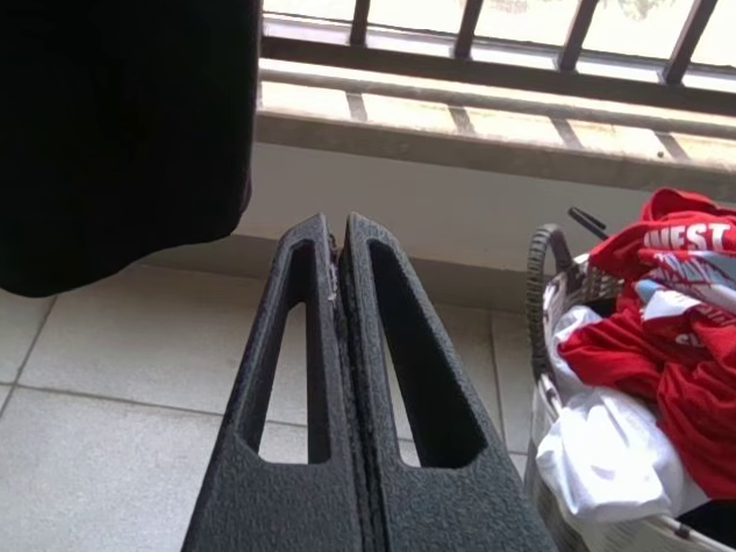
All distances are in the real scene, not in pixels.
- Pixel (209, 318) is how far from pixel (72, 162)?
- 708 mm
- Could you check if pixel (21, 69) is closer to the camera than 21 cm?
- No
